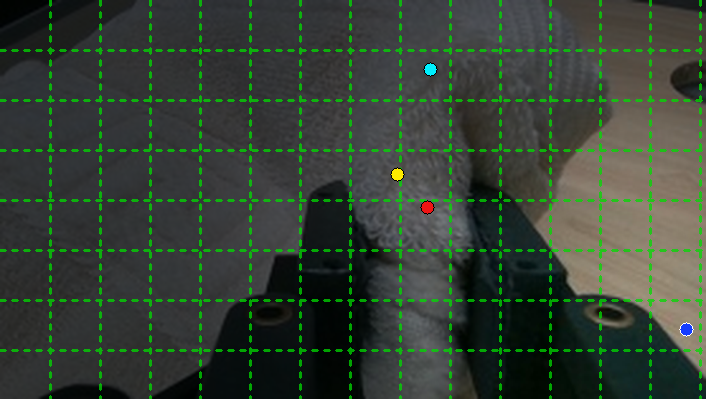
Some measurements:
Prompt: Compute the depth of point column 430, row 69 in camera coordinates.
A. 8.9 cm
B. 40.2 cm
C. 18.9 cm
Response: A.

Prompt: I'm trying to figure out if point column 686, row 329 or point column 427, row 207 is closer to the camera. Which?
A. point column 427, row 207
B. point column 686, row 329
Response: A.

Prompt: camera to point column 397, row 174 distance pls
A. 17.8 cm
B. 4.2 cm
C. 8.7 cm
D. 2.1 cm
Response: C.

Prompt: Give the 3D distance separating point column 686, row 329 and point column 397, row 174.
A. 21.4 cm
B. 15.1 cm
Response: A.

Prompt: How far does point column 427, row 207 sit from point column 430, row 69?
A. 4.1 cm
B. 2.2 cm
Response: B.

